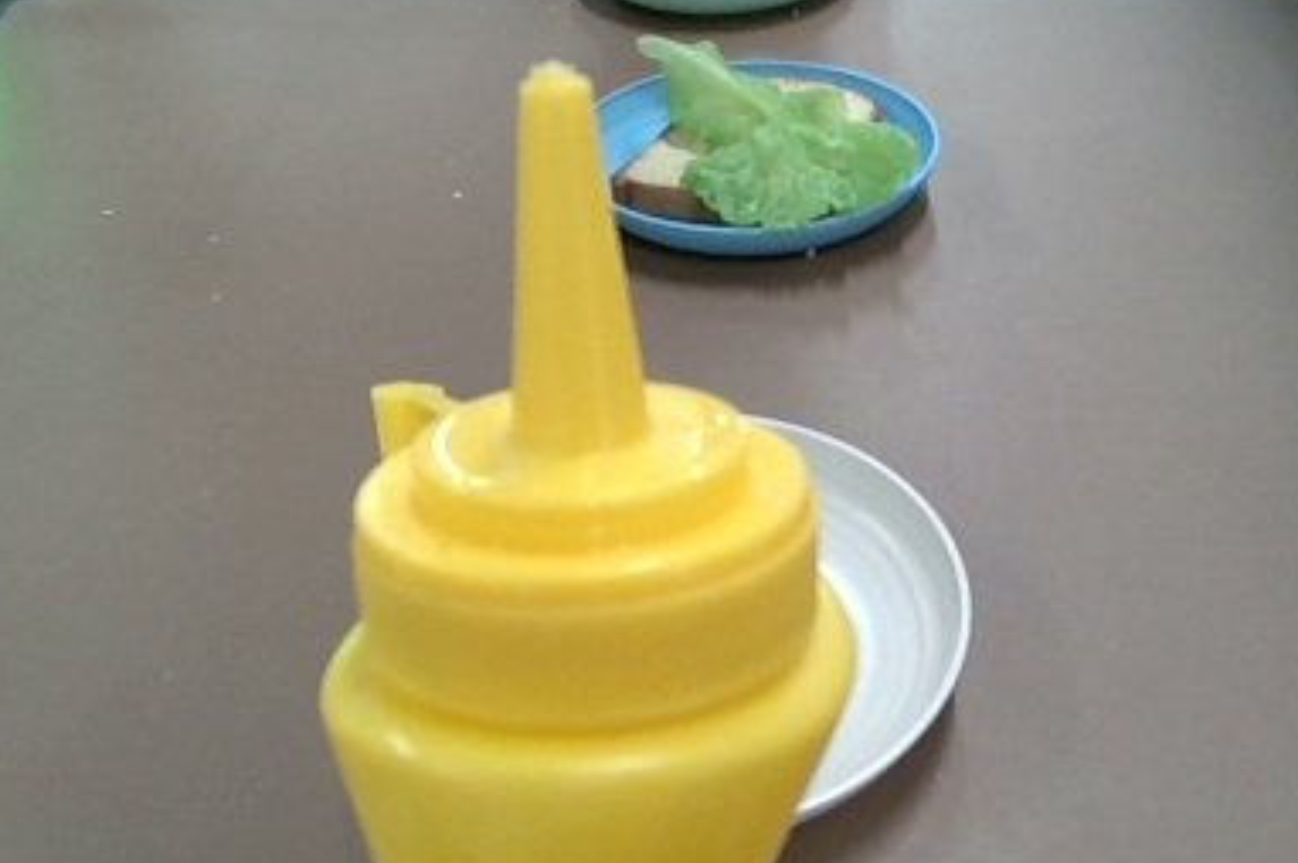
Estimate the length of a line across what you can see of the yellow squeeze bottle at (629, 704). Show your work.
Actual size: about 3.9 cm
Endpoints: (338, 654), (830, 739)
Apparent size = sqrt((830 - 338)^2 + (739 - 654)^2) = 499 px
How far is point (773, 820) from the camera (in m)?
0.104
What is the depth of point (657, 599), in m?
0.093
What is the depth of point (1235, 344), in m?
0.588
